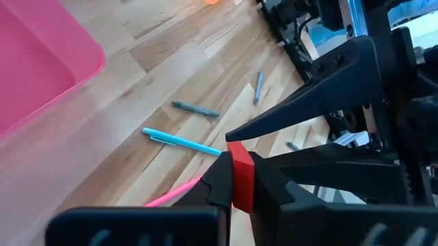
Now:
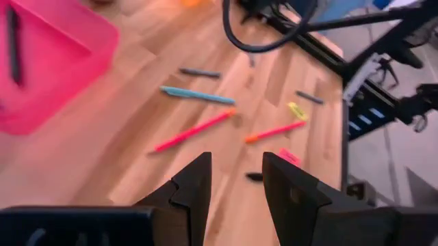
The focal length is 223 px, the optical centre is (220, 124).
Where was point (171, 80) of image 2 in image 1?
[157, 117]
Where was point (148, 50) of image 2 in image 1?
[139, 65]
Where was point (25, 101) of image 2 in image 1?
out of view
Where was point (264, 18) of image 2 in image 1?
[283, 42]
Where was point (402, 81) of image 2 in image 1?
hidden
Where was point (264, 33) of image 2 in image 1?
[277, 60]
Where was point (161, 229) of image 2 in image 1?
on the gripper
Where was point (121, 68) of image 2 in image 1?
[95, 90]
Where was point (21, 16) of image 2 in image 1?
out of view
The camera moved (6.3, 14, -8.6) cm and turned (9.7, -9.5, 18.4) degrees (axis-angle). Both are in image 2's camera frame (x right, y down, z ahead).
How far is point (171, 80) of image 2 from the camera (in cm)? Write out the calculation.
Same point in image 1: (157, 117)
Lens distortion: small
Corrected for the turn = (157, 117) rotated by (-9.7, 9.5, -18.4) degrees = (201, 168)
Shift in y = 168 - 80 = 88 px
Pixels from centre = 168 - 124 = 44 px
Depth = (focal length · move down - pixels from centre · move ahead) / shift = (223 · 14 - 44 · (-8.6)) / 88 = (3122 - (-378.4)) / 88 = 3500.4 / 88 = 39.8 cm
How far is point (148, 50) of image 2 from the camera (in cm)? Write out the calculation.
Same point in image 1: (139, 65)
Lens distortion: small
Corrected for the turn = (139, 65) rotated by (-9.7, 9.5, -18.4) degrees = (172, 126)
Shift in y = 126 - 50 = 76 px
Pixels from centre = 126 - 124 = 2 px
Depth = (focal length · move down - pixels from centre · move ahead) / shift = (223 · 14 - 2 · (-8.6)) / 76 = (3122 - (-17.2)) / 76 = 3139.2 / 76 = 41.3 cm
